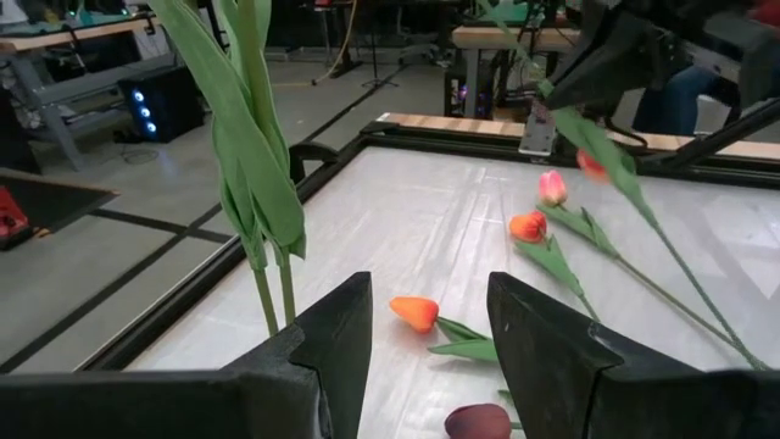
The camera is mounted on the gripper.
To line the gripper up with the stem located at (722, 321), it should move 29.4 centimetres right and 15.4 centimetres down.
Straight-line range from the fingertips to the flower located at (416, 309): 26.3 centimetres.
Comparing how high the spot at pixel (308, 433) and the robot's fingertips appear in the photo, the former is lower.
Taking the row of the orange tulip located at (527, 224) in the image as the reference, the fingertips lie below it.
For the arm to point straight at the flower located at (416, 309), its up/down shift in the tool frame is 14.4 centimetres down.
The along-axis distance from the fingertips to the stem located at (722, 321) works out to 21.4 centimetres.
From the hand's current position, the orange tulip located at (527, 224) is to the right.
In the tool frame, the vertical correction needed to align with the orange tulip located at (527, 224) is 10.7 centimetres down.
